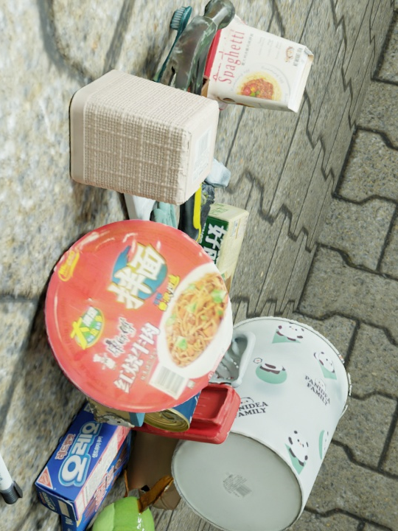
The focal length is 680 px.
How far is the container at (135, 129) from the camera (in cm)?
62.1
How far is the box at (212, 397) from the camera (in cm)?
91.6
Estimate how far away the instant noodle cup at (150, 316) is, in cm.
69.2
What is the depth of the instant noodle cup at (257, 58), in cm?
86.4
